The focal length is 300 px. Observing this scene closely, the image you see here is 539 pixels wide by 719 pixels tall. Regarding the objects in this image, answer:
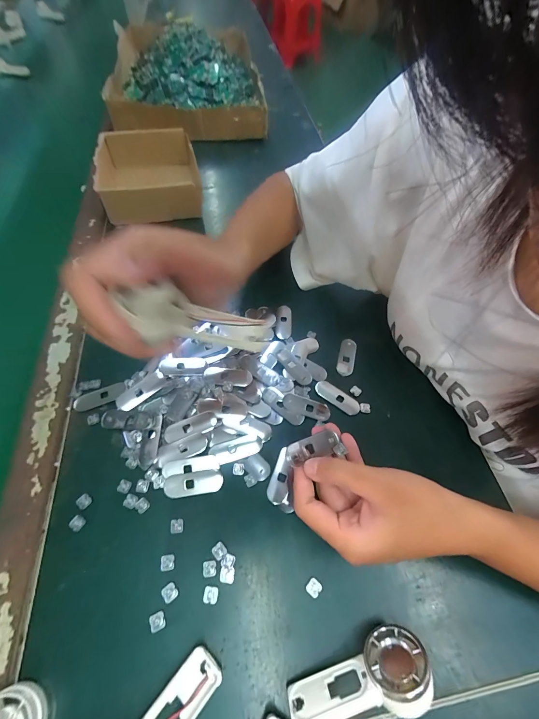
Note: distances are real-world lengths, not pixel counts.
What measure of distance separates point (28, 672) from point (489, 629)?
0.330 meters

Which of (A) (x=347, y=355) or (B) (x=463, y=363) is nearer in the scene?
(B) (x=463, y=363)

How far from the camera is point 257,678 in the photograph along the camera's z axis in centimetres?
20.5

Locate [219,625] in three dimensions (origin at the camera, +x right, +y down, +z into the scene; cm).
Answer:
(-3.7, 19.3, 21.8)

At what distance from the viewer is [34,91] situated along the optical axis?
72.2 centimetres

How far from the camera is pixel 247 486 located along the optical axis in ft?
0.878

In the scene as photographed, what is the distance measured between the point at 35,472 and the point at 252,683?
9.30 inches

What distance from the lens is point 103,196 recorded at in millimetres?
403

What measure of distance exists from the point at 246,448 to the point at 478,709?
24.2 cm

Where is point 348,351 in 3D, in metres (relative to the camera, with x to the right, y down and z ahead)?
(0.093, -0.010, 0.350)

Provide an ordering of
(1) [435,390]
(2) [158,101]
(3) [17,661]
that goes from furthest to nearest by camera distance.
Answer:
(2) [158,101]
(1) [435,390]
(3) [17,661]

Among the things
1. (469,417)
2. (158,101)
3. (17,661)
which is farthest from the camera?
(158,101)

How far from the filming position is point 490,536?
19.1 centimetres

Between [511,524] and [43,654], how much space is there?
1.075 feet

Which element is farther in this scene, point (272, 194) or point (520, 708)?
point (272, 194)

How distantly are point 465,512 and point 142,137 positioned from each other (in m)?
0.632

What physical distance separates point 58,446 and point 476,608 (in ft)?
1.238

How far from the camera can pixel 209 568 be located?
23.3cm

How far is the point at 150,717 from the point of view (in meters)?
0.188

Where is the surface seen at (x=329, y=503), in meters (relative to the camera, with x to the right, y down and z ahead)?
(0.045, 0.107, 0.224)

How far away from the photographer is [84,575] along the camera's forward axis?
0.228m

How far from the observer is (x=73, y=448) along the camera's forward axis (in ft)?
0.911

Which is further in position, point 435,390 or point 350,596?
point 435,390
